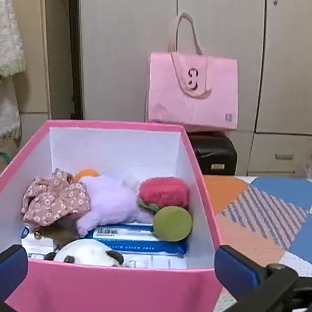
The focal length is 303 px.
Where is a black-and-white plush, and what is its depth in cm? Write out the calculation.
Position in the image: (90, 253)
Edge pixels: (60, 249), (121, 255)
Size in pixels = sqrt((121 - 60)^2 + (255 - 249)^2) = 61 px
True size: about 5.5 cm
Distance from the camera = focal length * true size / size in pixels = 303 * 5.5 / 61 = 27.3 cm
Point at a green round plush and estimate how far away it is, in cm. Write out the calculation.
Position in the image: (172, 224)
Edge pixels: (172, 205), (172, 242)
Size in pixels = 242 - 205 = 37 px
True size: about 4.1 cm
Distance from the camera = focal length * true size / size in pixels = 303 * 4.1 / 37 = 33.6 cm
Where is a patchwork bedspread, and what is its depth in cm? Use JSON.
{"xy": [296, 219], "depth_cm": 41.0}
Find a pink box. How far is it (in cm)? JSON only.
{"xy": [97, 292], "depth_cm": 20.2}
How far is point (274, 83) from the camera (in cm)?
107.4
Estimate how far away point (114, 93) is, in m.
1.120
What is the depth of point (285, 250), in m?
0.352
